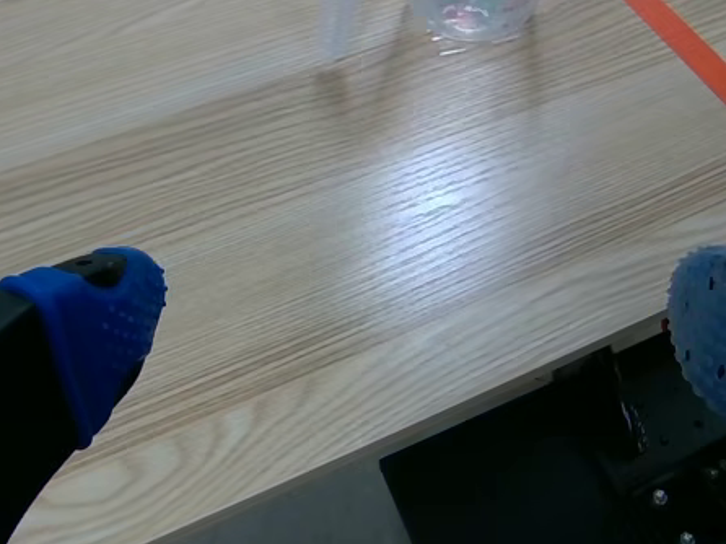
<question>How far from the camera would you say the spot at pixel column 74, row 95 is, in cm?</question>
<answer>34.9 cm</answer>
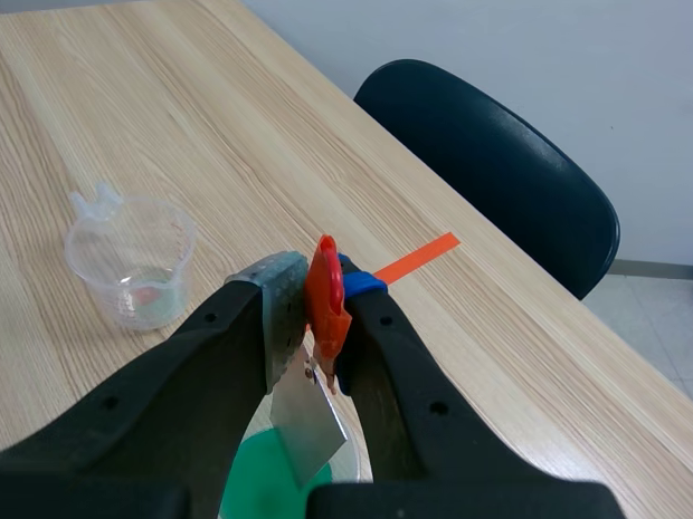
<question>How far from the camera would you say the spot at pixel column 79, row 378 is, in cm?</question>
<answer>35.2 cm</answer>
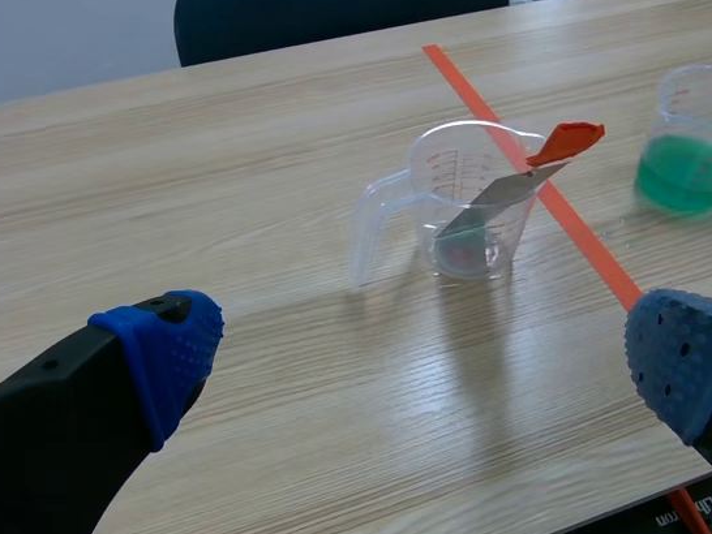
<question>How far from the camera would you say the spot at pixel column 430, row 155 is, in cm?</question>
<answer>37.6 cm</answer>
